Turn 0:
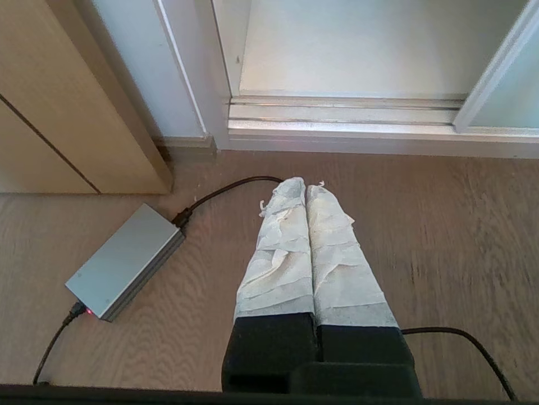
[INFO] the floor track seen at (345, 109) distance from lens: 0.806m
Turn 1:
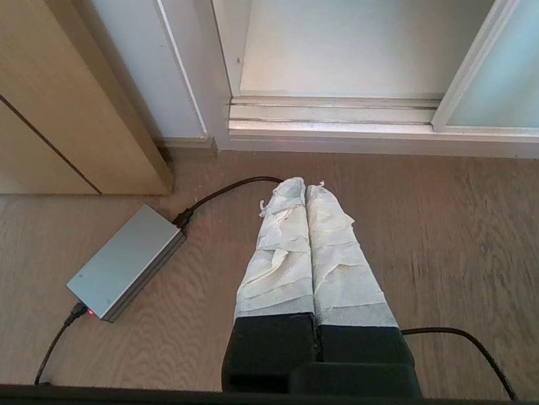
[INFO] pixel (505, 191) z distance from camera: 0.786m
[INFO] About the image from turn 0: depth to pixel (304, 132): 0.794m
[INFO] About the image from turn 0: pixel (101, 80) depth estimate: 0.486m
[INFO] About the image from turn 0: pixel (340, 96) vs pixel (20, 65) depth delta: 0.371m
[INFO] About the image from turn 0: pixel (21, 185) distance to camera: 0.754m
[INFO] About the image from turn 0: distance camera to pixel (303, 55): 0.873m
